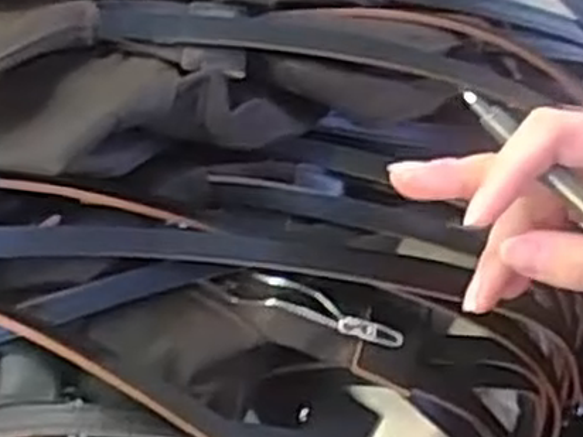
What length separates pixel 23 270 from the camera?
0.405 m

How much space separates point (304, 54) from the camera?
0.403 metres

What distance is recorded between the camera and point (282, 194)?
0.425 metres

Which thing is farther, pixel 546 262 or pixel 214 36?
pixel 214 36

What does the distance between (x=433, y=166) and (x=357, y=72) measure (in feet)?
0.270

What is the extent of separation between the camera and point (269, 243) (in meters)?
0.403

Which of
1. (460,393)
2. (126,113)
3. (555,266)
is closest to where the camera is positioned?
(555,266)

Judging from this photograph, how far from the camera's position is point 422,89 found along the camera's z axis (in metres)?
0.416

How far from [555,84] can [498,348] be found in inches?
5.14

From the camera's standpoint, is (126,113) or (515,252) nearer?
(515,252)

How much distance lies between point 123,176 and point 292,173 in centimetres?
7.3

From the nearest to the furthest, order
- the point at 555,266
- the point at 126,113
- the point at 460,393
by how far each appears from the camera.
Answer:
the point at 555,266, the point at 126,113, the point at 460,393

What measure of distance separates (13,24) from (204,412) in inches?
6.61

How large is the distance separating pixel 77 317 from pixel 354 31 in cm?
16.1

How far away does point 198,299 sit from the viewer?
410 millimetres

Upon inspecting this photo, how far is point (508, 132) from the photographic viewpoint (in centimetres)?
33.8

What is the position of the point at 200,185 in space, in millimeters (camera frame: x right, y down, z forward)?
(-39, -14, 422)

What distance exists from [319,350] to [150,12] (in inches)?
6.11

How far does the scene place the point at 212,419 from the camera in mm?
390

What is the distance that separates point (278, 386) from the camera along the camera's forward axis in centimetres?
43.4

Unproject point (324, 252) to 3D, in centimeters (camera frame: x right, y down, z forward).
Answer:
(1.4, 1.4, 41.0)

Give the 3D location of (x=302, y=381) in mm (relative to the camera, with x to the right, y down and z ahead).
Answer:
(5, 70, 435)

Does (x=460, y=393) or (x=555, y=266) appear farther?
(x=460, y=393)
